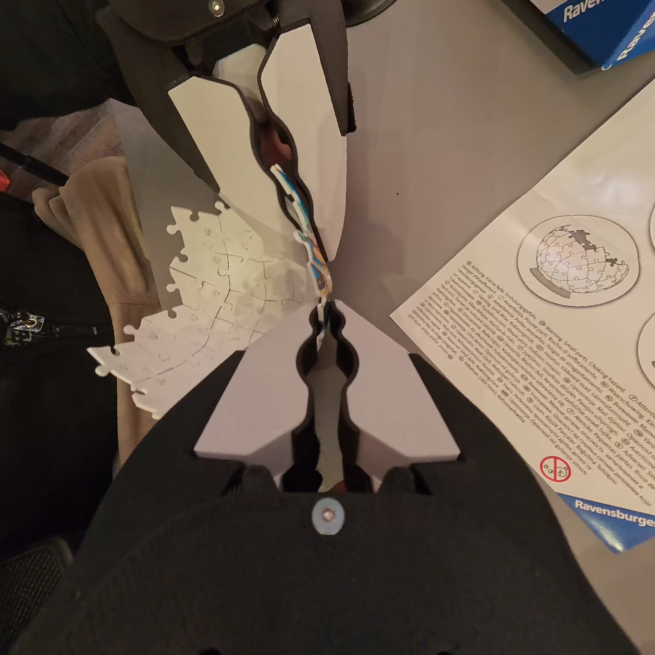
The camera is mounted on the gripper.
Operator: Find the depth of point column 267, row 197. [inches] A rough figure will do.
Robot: approximately 5 inches
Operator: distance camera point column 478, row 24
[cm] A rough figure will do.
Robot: approximately 18 centimeters
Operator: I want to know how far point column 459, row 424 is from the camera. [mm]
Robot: approximately 71 millimeters
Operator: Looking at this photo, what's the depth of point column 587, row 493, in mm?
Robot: approximately 128 millimeters
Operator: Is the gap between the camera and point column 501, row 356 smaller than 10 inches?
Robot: yep
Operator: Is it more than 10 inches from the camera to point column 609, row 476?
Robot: nope
